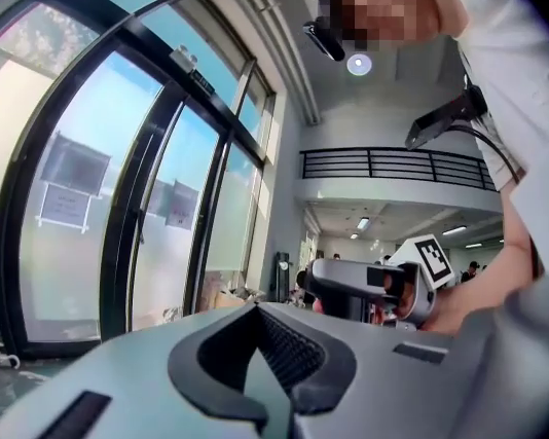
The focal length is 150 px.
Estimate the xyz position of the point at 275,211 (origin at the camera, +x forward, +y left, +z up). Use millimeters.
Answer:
(2211, -9, 118)

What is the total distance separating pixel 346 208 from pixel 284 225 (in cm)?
186.1

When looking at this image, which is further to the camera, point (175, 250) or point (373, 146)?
point (373, 146)

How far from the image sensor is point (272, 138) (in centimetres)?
232.9

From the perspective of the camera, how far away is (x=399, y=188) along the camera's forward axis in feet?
8.022

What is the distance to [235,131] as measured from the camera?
1.619m

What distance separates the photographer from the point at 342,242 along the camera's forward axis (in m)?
5.302

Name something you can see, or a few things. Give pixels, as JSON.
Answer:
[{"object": "tall glass doors", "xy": [135, 196]}]

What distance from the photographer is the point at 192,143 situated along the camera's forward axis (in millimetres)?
1201

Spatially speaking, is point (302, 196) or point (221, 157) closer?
point (221, 157)

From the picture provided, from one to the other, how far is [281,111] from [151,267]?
9.249 feet

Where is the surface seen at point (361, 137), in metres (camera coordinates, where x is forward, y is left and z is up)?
(2.859, -1.798, 1.695)

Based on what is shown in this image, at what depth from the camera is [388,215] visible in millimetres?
3346

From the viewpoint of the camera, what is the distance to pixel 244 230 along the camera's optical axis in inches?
79.56

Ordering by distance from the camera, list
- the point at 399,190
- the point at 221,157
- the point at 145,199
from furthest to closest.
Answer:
the point at 399,190 > the point at 221,157 > the point at 145,199

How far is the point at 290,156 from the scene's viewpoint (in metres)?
2.708

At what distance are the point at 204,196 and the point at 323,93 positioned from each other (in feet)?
12.881

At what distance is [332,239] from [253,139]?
4562 mm
